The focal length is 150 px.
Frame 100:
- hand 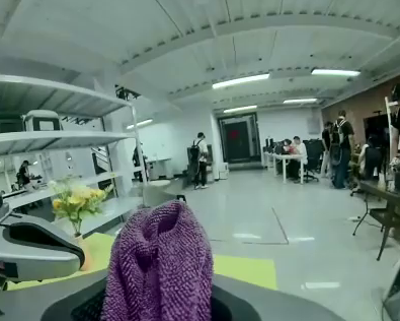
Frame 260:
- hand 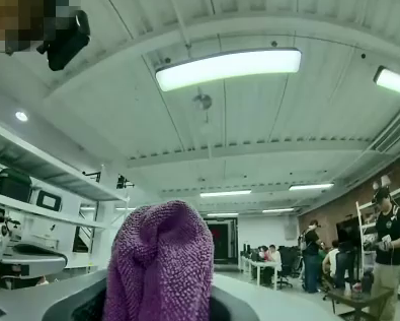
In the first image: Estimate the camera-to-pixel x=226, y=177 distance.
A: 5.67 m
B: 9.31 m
A

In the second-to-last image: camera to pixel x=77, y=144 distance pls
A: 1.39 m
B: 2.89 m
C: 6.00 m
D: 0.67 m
A

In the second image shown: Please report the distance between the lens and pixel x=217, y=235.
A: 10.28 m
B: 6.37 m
B

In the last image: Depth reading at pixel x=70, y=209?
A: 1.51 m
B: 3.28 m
B

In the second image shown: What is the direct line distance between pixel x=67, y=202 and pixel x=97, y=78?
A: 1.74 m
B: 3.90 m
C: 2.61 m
B

